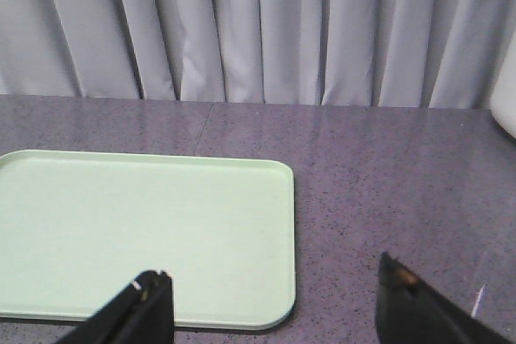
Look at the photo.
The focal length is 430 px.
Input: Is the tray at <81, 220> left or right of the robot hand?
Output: Left, as far as I can tell.
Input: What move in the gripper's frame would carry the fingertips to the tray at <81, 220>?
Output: Move the gripper 7.8 in to the left, 5.1 in down and 12.3 in forward.
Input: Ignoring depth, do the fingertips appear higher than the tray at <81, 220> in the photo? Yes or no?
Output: No.
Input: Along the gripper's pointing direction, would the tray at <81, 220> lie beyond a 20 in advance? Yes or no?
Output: No.
